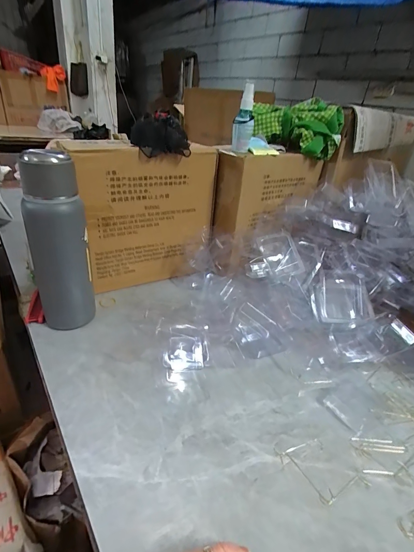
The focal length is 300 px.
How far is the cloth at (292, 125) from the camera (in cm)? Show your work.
Endpoints: (253, 108), (341, 137)
Real size ≈ 21.0 cm
Size in pixels = sqrt((341 - 253)^2 + (137 - 108)^2) = 93 px
Depth = focal length * real size / size in pixels = 300 * 21.0 / 93 = 67.7 cm
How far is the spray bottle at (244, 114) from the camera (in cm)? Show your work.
Endpoints: (248, 81), (240, 153)
Real size ≈ 13.9 cm
Size in pixels = sqrt((248 - 240)^2 + (153 - 81)^2) = 72 px
Depth = focal length * real size / size in pixels = 300 * 13.9 / 72 = 57.9 cm
